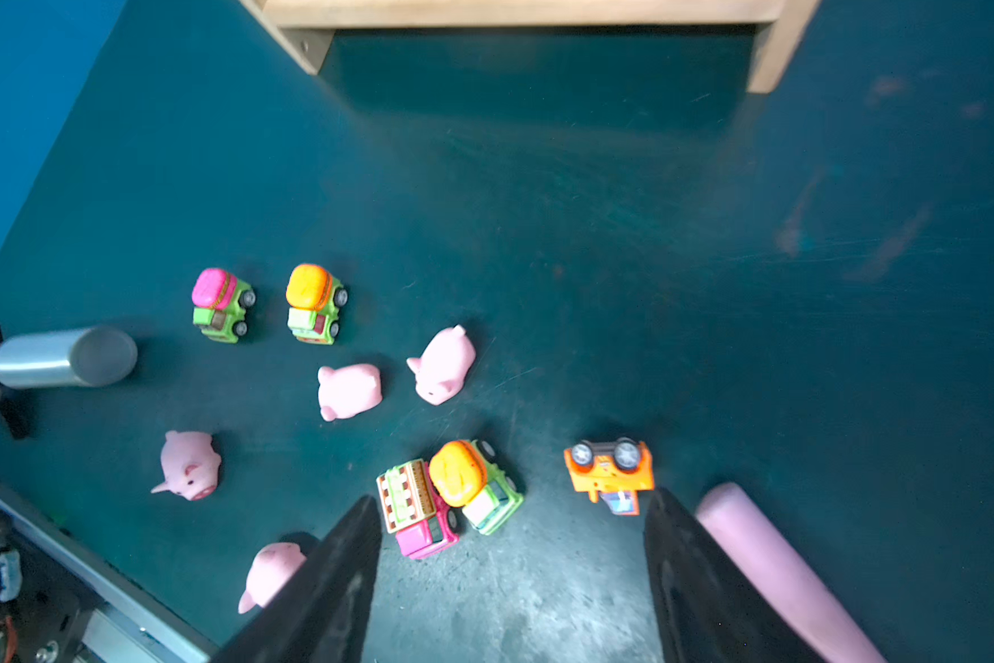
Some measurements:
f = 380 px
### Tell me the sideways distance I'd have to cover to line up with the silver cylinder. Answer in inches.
Left: 13.3 inches.

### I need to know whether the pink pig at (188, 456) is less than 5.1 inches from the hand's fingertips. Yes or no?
No.

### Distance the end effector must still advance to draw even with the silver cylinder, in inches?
7.9 inches.

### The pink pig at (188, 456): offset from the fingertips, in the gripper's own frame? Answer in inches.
Left: 8.9 inches, down: 5.2 inches, forward: 5.4 inches.

